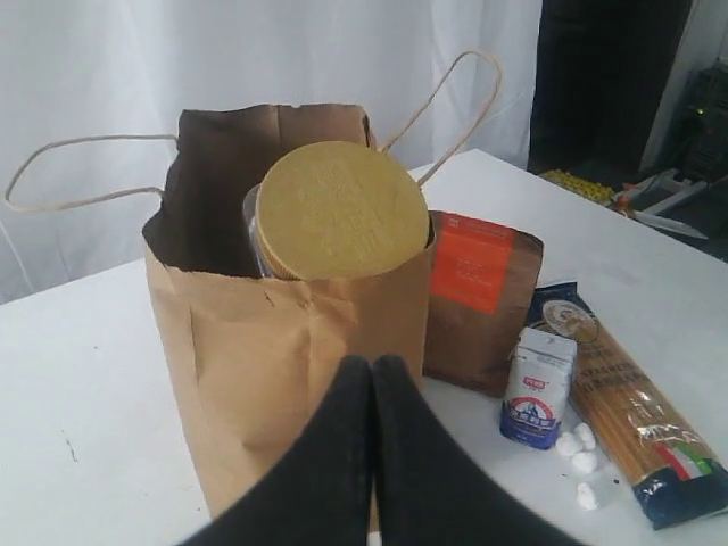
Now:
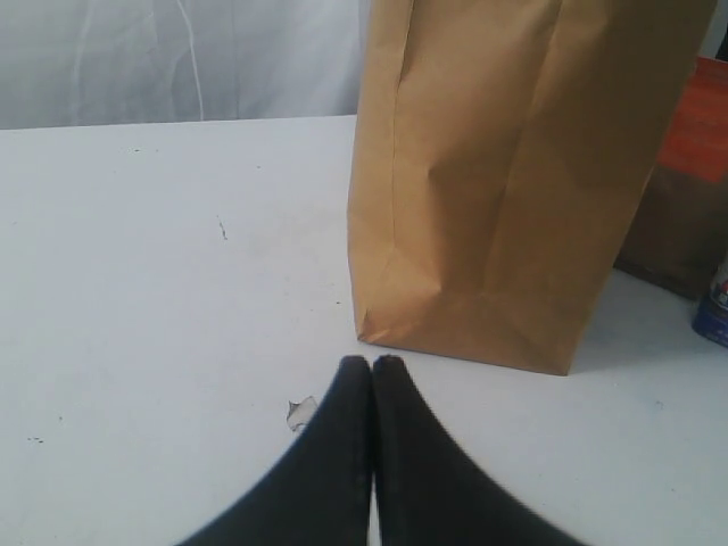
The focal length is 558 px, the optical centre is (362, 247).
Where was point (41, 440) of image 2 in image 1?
out of view
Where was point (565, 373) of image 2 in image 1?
hidden
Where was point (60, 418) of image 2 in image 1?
out of view
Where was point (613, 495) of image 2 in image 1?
out of view
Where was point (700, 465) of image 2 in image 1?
out of view
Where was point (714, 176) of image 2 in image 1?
[489, 308]
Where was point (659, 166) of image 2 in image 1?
[448, 301]
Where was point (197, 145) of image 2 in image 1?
[25, 331]
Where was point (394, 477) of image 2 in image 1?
on the gripper
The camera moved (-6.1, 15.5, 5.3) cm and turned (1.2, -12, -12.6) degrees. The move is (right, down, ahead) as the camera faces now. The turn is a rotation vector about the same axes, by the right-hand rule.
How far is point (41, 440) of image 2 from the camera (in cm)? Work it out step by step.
Same point in image 1: out of view, so can't triangulate
Depth: about 30.0 cm
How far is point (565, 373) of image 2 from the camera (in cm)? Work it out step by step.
Same point in image 1: hidden, so can't triangulate
Depth: about 37.6 cm
